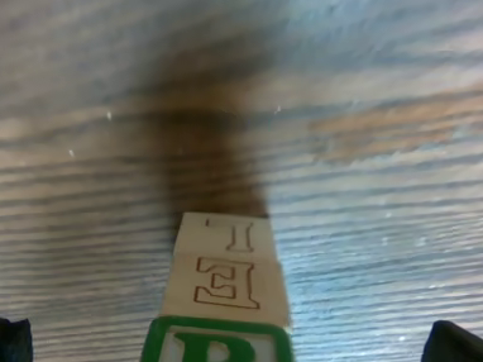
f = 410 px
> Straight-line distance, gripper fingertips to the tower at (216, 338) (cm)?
~1.3 cm
